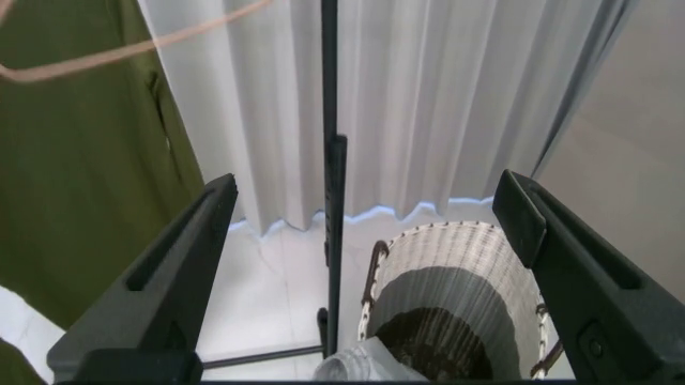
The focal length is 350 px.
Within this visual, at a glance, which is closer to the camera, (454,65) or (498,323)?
(498,323)

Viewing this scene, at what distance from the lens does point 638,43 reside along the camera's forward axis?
95.6 cm

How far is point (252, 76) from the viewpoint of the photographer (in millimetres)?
1059

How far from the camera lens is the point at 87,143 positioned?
20.16 inches

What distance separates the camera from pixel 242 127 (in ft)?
3.64

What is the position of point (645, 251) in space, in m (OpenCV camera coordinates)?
(0.863, 0.167, 0.969)

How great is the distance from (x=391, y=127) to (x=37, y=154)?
1.04 m

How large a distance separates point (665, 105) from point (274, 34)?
1.08 meters

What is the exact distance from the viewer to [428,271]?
887mm

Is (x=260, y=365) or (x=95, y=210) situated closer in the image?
(x=95, y=210)

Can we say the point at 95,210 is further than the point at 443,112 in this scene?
No

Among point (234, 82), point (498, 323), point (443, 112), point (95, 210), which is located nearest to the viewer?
point (95, 210)

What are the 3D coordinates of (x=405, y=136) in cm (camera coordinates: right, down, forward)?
(24.0, -21.1, 129.5)

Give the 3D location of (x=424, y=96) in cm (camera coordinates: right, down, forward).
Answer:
(28.7, -33.0, 119.1)

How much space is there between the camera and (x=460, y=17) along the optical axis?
1071 millimetres

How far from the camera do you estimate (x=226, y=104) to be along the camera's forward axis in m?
1.10

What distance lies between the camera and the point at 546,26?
3.827 ft

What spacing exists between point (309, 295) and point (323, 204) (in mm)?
404

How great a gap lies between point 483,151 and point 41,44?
1398mm

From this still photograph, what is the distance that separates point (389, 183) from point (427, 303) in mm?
598

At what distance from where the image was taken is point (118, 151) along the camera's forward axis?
0.57 meters

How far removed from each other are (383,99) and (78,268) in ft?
3.24

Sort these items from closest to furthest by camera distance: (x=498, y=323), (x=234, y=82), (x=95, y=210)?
1. (x=95, y=210)
2. (x=498, y=323)
3. (x=234, y=82)
